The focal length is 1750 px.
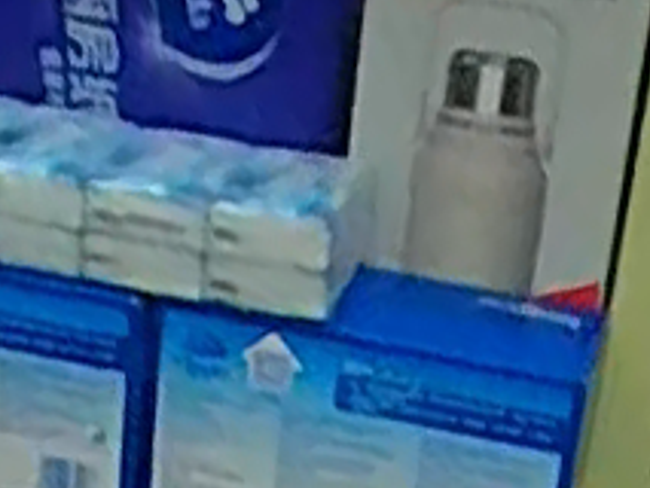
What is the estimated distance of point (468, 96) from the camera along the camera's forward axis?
2.497ft

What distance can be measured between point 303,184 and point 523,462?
14.7 cm

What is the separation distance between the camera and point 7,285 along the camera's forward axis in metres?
0.72

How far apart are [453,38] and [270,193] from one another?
0.341 feet

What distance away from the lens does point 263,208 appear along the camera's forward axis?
0.70 m

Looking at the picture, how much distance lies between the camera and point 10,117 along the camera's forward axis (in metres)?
0.75

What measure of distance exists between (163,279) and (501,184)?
166 millimetres

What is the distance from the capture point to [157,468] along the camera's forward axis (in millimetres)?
759

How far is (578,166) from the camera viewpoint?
79.0 centimetres

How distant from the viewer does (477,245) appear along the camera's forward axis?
79.9 cm

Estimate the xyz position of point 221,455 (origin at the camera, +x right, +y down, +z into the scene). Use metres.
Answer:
(-0.044, 0.091, 0.748)

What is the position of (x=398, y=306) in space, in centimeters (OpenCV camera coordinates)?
(3.0, 2.6, 71.6)

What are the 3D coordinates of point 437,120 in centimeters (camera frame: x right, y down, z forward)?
(4.9, -5.3, 75.3)

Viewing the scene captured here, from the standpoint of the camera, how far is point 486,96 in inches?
29.93

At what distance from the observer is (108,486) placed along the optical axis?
0.77m
